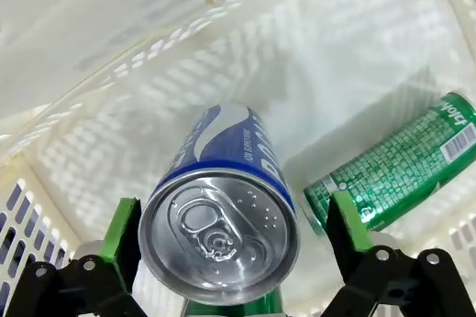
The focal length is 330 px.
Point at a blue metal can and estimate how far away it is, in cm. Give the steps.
Location: (218, 224)
Edges: (157, 185), (296, 227)
Span in the image = √((296 − 157)² + (227 − 185)²) = 145 px
Physical span ≈ 4.6 cm
Distance = focal length × physical span ÷ span in the image = 330 × 4.6 ÷ 145 = 10.5 cm
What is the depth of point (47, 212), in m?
0.226
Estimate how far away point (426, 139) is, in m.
0.185
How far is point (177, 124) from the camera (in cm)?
22.5
